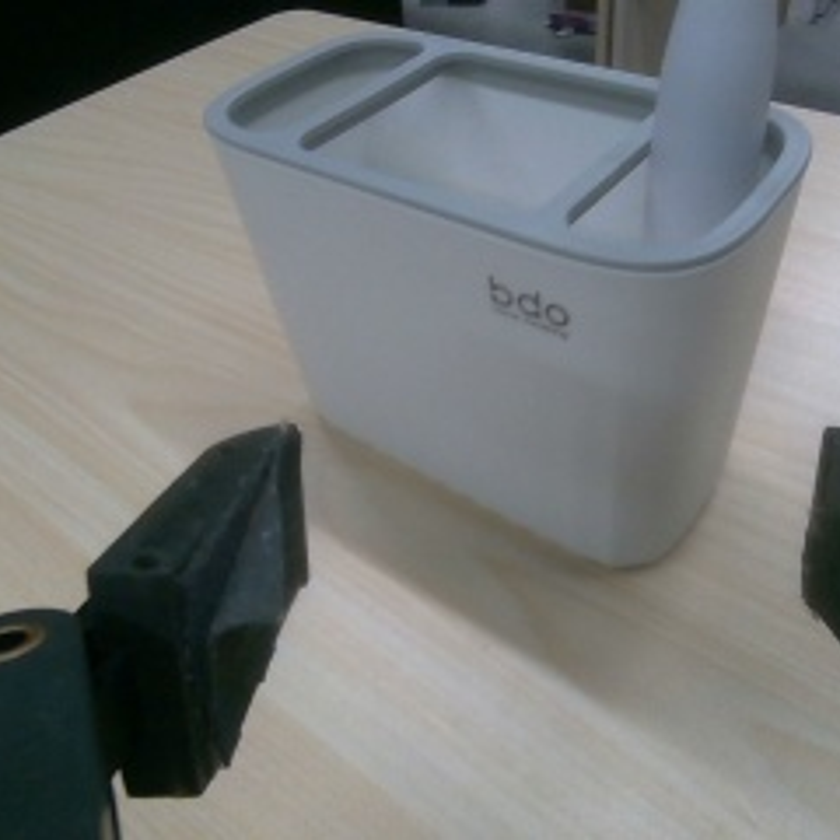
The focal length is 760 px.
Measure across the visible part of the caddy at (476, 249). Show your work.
True size ≈ 12.9 cm
Endpoints: (416, 468), (531, 53)
Size in the image = √((531 − 416)² + (468 − 53)²) = 431 px
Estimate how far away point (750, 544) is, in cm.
23.0
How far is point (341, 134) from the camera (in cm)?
20.1
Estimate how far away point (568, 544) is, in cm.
22.5
